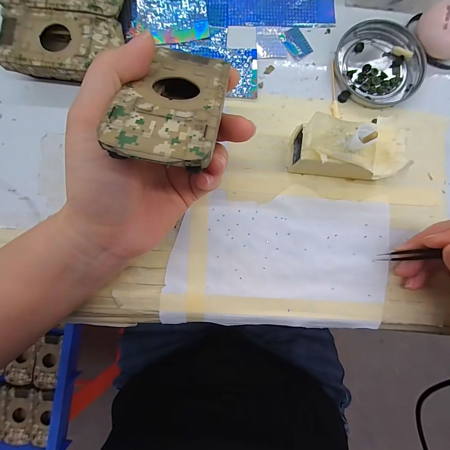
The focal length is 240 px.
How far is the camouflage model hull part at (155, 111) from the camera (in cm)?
12.8
